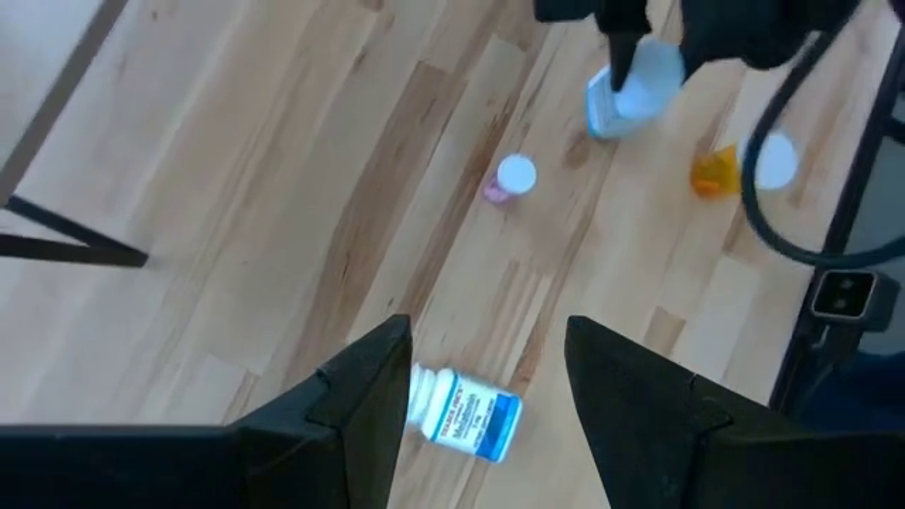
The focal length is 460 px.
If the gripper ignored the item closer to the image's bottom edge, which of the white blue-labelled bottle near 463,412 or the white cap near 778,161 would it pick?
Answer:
the white cap
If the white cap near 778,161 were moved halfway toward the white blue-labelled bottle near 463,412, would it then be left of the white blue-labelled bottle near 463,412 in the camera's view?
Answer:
no
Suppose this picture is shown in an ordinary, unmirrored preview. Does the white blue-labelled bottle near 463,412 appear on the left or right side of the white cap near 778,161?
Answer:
left
